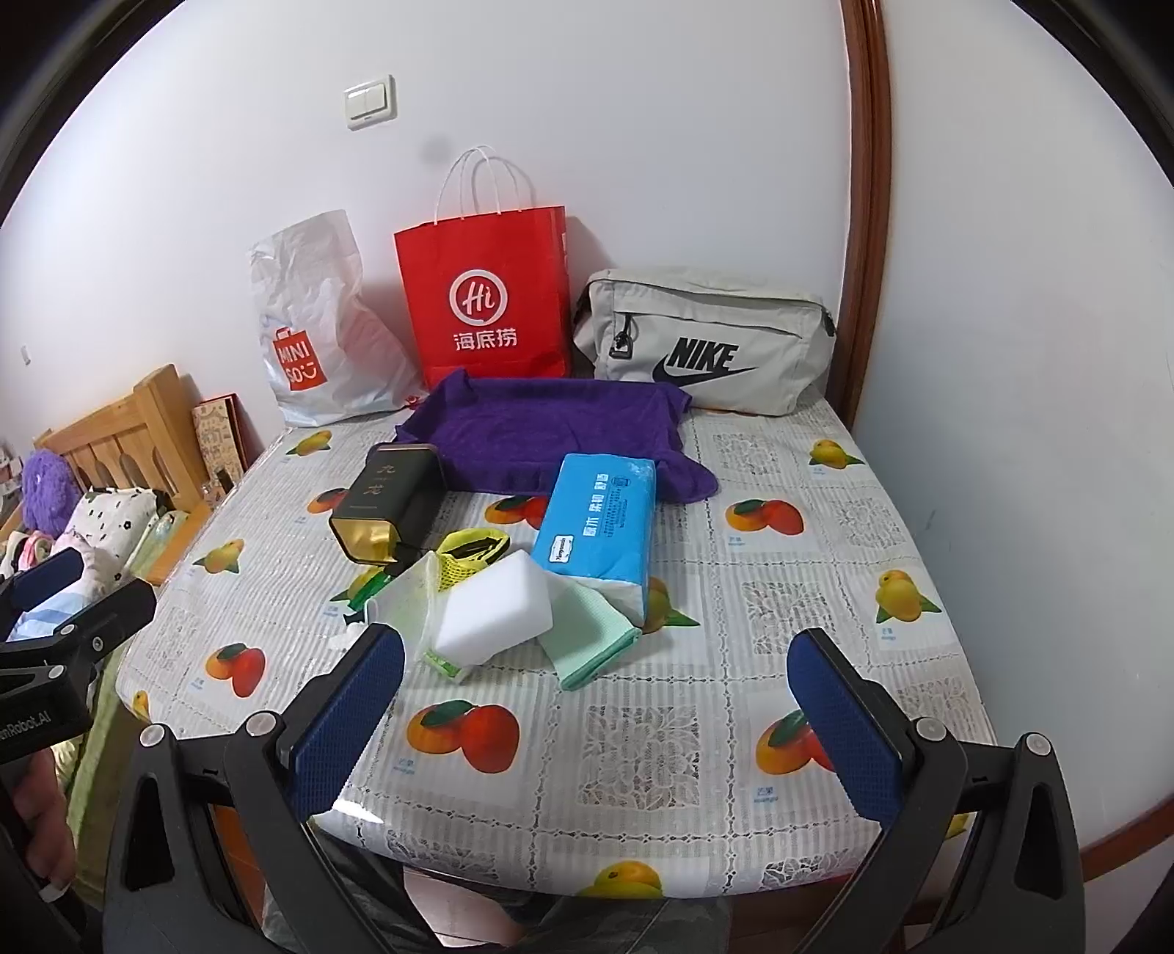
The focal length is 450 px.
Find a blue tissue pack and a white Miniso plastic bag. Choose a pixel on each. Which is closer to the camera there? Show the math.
Blue tissue pack: at (596, 525), depth: about 35.5 cm
White Miniso plastic bag: at (336, 362), depth: about 54.5 cm
Comparison: 35.5 < 54.5
Closer to the camera: blue tissue pack
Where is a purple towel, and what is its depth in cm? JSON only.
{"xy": [503, 435], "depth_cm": 56.9}
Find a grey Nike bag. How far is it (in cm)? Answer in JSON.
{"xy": [739, 343], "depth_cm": 56.0}
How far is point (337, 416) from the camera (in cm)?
61.7
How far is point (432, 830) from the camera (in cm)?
22.1
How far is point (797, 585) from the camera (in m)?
0.37
